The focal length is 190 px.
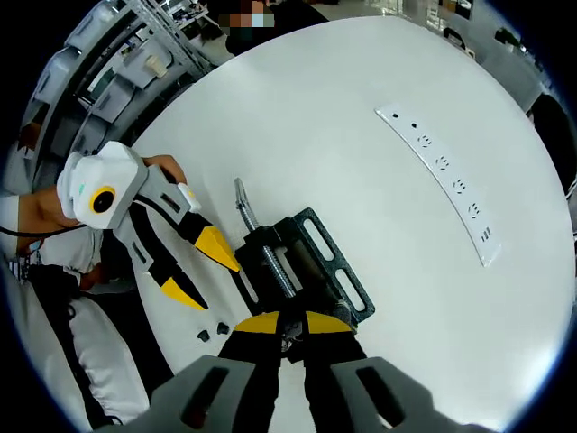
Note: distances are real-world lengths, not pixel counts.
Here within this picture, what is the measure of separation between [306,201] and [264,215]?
0.06m

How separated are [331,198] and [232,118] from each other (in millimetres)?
246

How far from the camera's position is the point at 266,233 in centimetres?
20.2

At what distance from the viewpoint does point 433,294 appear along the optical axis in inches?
7.03

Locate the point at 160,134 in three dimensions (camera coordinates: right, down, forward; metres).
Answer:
(-0.346, -0.234, 0.377)

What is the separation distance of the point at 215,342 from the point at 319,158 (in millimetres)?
313

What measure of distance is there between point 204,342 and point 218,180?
0.26 meters

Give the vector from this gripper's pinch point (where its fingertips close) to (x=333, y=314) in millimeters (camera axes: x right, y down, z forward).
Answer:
(32, 19, 26)

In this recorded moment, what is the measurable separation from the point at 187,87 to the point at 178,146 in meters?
1.28

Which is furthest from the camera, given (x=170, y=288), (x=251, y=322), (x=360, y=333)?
(x=360, y=333)

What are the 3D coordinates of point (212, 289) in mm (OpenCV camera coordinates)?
(-116, 97, 250)

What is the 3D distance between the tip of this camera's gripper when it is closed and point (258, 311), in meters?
0.12

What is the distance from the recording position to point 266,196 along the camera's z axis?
25.9 cm

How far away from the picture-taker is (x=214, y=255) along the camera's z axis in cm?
15.8

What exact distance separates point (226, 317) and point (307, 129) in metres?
0.30

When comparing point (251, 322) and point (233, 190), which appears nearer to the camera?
point (251, 322)

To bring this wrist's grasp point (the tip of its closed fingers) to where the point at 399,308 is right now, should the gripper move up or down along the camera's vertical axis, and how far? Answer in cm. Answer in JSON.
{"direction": "down", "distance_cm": 4.3}

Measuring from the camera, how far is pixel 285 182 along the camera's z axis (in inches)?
10.07

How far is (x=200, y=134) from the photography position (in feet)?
1.07

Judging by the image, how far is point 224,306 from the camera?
24.0 centimetres

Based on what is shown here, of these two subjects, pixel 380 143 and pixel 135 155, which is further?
pixel 380 143

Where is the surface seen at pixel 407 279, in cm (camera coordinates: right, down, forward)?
(13.9, 6.8, 19.3)

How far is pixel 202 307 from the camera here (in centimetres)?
16.3

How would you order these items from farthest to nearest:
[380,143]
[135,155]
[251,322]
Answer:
[380,143] → [135,155] → [251,322]

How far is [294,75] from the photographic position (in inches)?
12.00

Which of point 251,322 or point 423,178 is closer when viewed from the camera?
point 251,322

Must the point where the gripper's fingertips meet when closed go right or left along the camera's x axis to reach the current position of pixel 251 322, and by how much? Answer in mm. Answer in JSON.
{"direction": "left", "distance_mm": 25}
